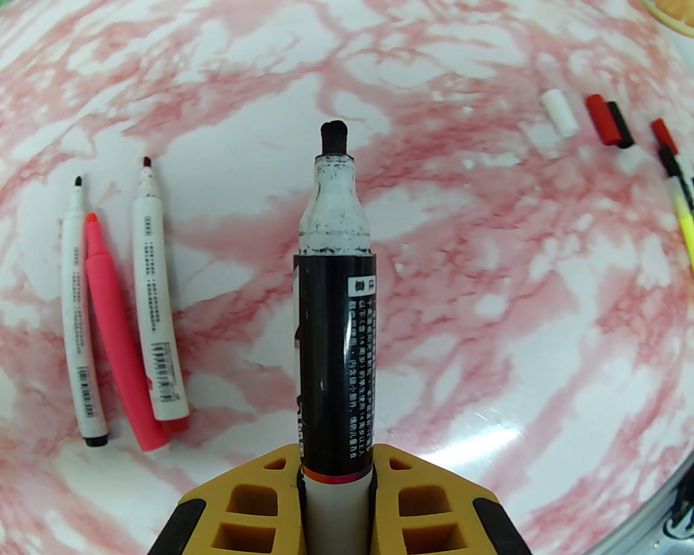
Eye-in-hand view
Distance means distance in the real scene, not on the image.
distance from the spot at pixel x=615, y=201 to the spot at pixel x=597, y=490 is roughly 199 mm
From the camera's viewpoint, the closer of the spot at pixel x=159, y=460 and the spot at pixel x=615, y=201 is the spot at pixel x=159, y=460.
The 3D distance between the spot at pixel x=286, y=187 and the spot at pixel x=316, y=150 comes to 24 mm.
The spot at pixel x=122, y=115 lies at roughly 167 mm from the camera.
